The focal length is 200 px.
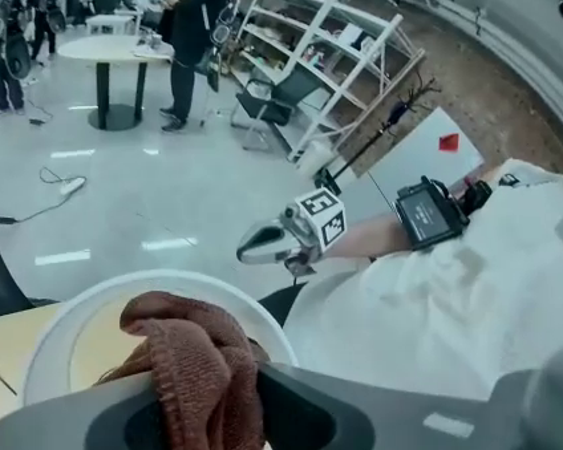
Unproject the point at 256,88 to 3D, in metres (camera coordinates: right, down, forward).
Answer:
(-0.278, -2.185, 2.986)

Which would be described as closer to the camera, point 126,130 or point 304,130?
point 126,130

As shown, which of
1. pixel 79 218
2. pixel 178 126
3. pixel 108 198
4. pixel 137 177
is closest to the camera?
pixel 79 218

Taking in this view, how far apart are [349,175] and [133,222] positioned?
2.47 m

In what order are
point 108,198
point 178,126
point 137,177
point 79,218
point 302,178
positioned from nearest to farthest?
point 79,218 < point 108,198 < point 137,177 < point 178,126 < point 302,178

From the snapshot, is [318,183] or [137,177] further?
[318,183]

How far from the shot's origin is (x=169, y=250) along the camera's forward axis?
1149 millimetres

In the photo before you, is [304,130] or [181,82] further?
[304,130]

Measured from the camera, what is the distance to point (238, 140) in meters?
2.28

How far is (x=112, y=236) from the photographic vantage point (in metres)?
0.97

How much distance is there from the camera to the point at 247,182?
6.336 feet

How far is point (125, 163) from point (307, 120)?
8.282ft

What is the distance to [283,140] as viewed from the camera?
2853 mm

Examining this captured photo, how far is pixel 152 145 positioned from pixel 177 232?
38.37 inches

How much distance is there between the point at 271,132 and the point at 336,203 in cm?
279.2

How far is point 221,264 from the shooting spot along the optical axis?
1302mm

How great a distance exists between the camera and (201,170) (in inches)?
66.65

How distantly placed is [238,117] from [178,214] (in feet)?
6.13

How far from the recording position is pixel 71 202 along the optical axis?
35.50 inches

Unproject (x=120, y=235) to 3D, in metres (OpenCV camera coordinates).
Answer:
(-1.006, 0.030, 1.004)

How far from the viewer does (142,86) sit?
1.45 metres

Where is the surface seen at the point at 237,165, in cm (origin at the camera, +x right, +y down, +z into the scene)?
(-42.6, -61.4, 199.5)

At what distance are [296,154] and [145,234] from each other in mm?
2055
